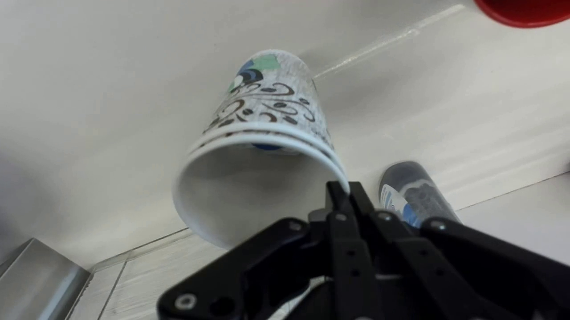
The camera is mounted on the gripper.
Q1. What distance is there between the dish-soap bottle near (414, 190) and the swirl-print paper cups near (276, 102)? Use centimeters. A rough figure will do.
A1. Close to 19 centimeters.

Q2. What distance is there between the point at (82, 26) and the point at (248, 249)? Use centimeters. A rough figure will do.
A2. Close to 24 centimeters.

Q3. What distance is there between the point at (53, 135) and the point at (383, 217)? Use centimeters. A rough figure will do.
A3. Close to 31 centimeters.

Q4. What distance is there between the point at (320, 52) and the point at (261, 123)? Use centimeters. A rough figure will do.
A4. Close to 15 centimeters.

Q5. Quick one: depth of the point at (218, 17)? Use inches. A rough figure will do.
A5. It's 10 inches away.

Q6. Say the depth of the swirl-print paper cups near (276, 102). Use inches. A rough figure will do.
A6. 6 inches from the camera.

